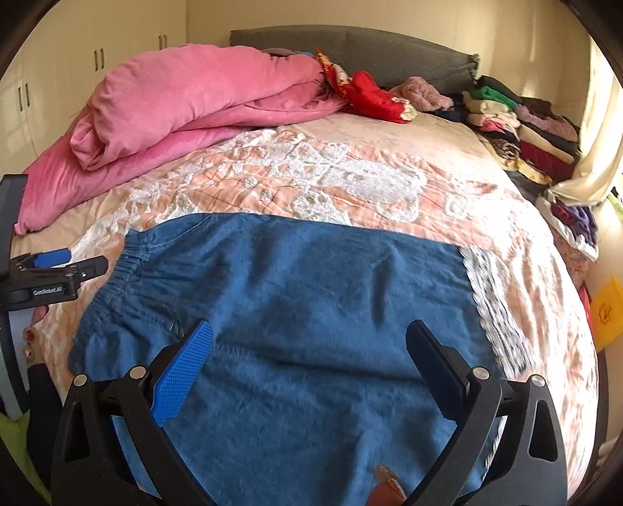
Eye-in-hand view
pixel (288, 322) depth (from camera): 8 inches
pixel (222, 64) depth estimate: 15 inches
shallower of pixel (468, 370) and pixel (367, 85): pixel (468, 370)
